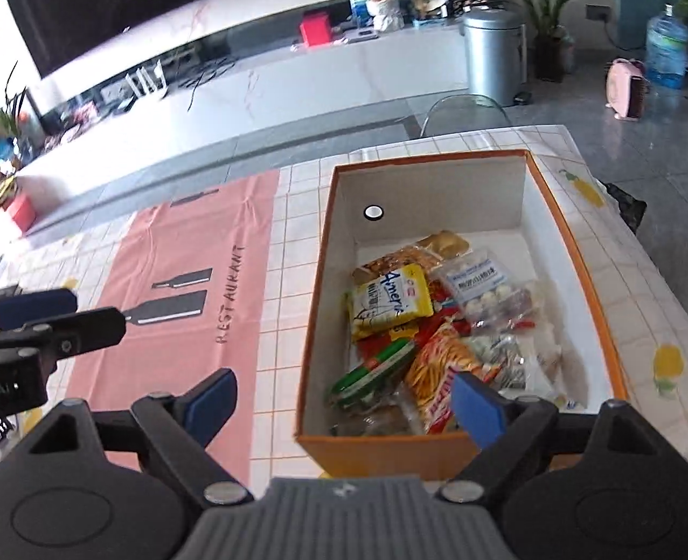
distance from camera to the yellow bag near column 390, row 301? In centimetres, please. 38.4 cm, roughly.
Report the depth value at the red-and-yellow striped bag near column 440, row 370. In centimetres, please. That's 30.4 cm.
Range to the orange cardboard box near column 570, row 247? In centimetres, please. Around 30.2 cm.
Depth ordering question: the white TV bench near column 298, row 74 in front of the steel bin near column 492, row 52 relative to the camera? nope
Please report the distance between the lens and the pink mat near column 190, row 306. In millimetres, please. Somewhere near 505 mm.
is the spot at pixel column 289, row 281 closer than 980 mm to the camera yep
